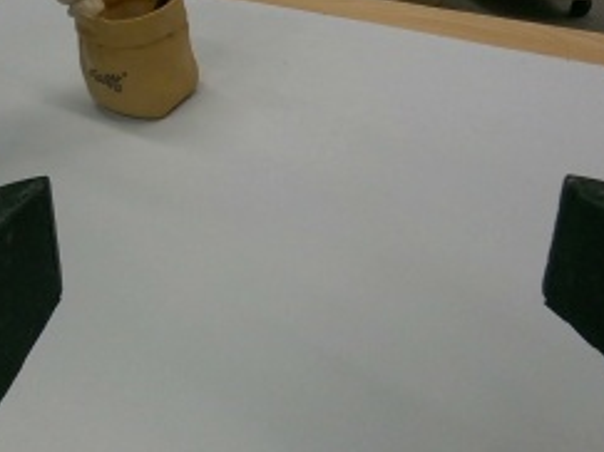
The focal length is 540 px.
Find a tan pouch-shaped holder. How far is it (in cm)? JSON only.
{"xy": [135, 40], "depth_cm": 34.8}
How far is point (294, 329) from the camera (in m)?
0.240
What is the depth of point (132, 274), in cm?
27.4
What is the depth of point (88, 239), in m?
0.297
